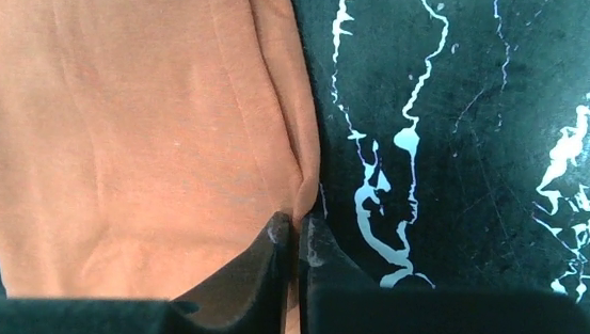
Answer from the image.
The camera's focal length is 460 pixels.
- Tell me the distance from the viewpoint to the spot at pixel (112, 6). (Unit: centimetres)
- 15.5 cm
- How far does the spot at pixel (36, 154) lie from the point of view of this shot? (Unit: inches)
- 7.7 in
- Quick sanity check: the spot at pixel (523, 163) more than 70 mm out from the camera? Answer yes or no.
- Yes
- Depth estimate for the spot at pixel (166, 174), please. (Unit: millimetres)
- 168 mm
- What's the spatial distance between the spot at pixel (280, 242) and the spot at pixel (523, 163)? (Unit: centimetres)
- 6.7 cm
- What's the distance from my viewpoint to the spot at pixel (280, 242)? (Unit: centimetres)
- 11.8 cm
